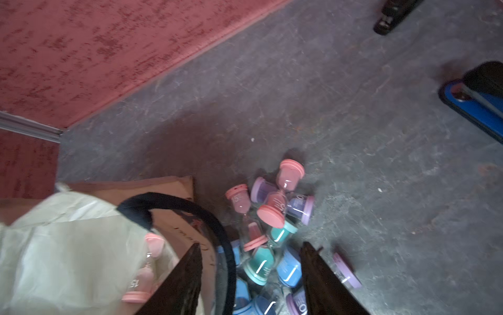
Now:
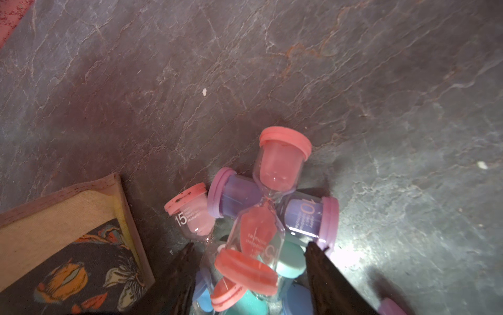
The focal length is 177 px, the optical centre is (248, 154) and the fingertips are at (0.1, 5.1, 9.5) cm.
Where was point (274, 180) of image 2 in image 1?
[285, 184]
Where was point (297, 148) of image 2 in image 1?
[298, 170]
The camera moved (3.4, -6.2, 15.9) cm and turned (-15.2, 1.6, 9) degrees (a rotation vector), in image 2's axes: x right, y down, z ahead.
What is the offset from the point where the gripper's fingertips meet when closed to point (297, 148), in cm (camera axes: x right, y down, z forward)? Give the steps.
In image 1: (298, 170)
Lens distortion: small, but non-square pixels can throw off triangulation
Depth ≈ 13.2 cm
Right of the camera = (x - centre x) · depth / focal length = (297 - 248) · 13.2 / 177 = 3.7 cm
Down from the camera = (y - centre y) · depth / focal length = (148 - 154) · 13.2 / 177 = -0.4 cm
From the fingertips = (right, down, depth) - fingertips = (3.7, -0.4, 13.2) - (0.1, 5.1, 9.5) = (3.6, -5.5, 3.7) cm
Between the fingers? no
